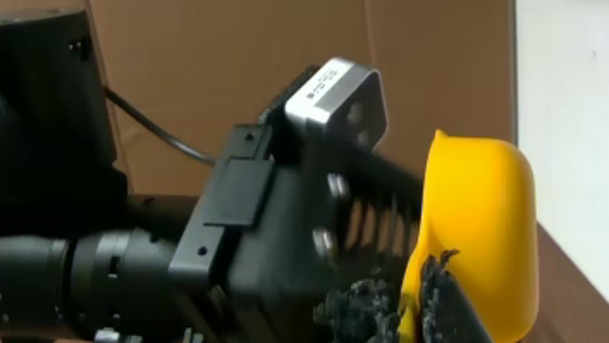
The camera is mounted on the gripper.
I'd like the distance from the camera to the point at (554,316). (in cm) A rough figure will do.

It's about 62 centimeters away.

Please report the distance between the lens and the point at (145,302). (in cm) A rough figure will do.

Roughly 20 centimeters.

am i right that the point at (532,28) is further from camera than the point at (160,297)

yes

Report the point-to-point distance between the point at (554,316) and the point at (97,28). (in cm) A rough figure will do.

Looks like 72 centimeters.

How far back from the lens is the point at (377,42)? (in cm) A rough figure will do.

I'd estimate 82 centimeters.

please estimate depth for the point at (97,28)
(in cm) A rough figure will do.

Roughly 84 centimeters.

